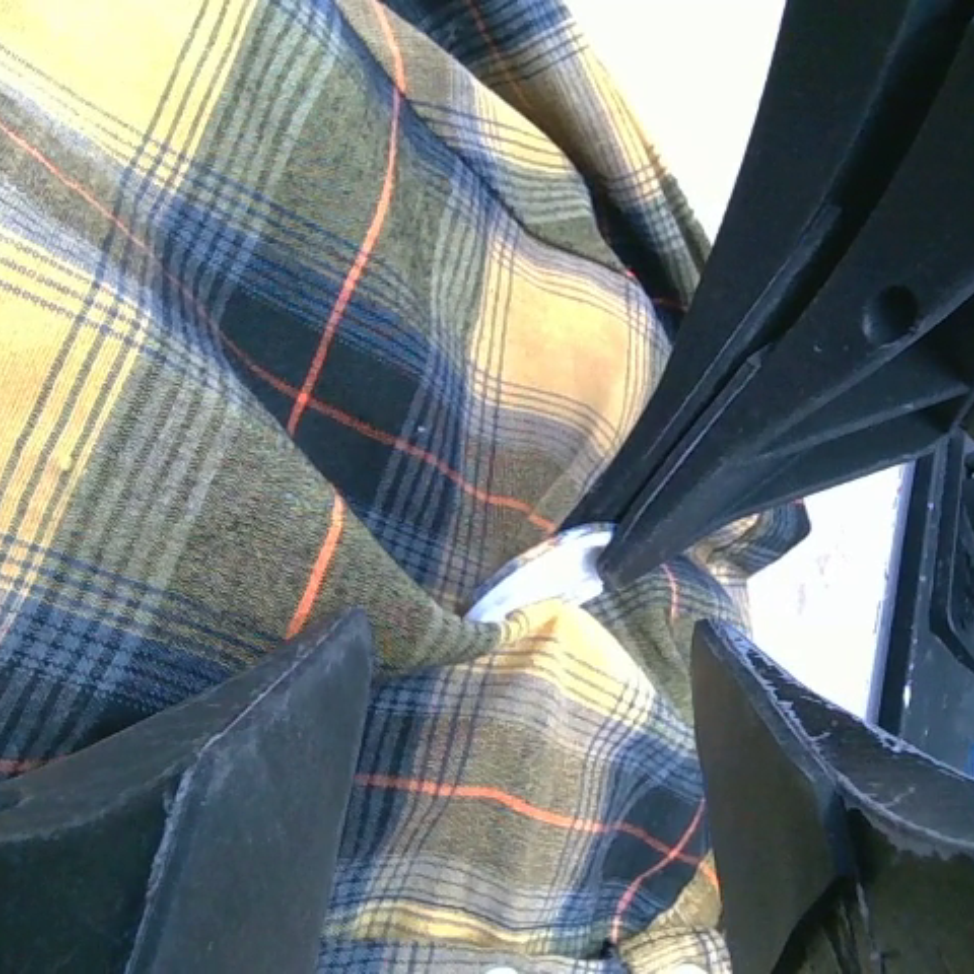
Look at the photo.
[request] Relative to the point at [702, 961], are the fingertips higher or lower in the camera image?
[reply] higher
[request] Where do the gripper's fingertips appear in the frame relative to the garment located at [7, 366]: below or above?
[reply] below
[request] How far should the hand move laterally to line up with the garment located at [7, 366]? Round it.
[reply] left 8 centimetres
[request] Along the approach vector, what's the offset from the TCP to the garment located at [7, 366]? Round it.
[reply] 2 centimetres
